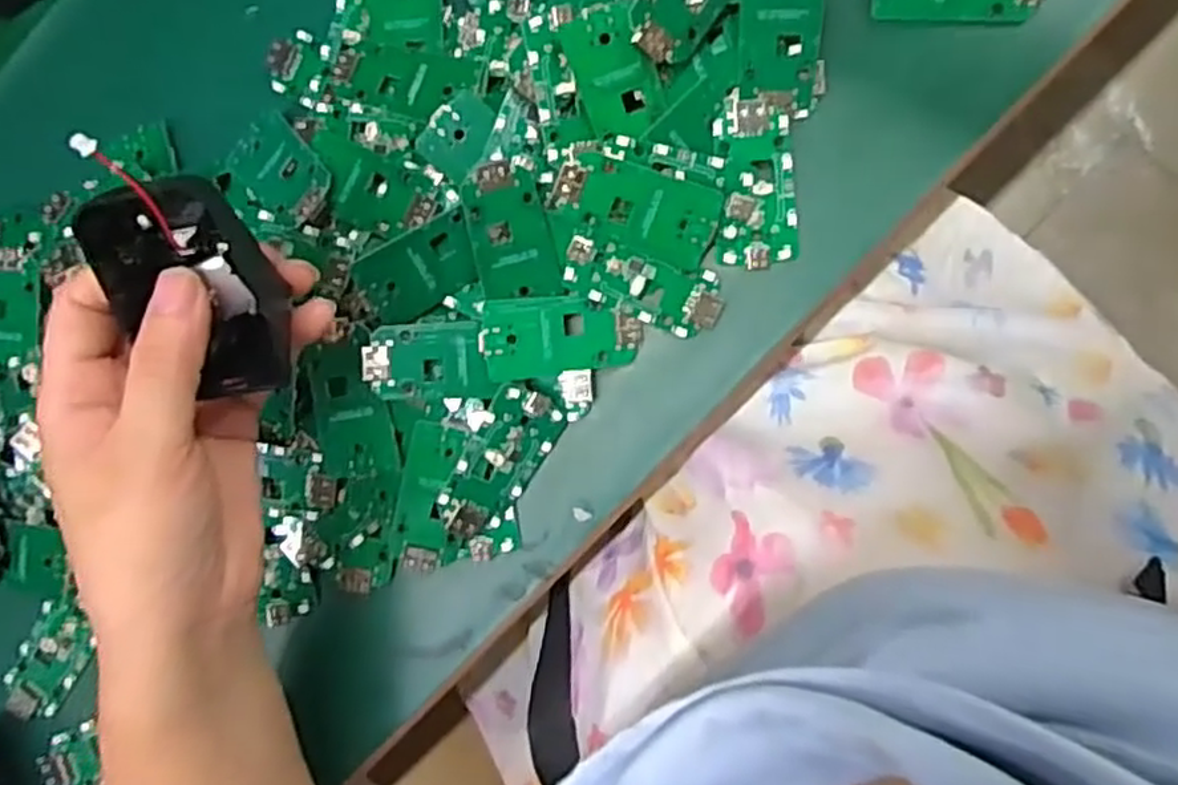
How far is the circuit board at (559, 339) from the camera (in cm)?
34.4
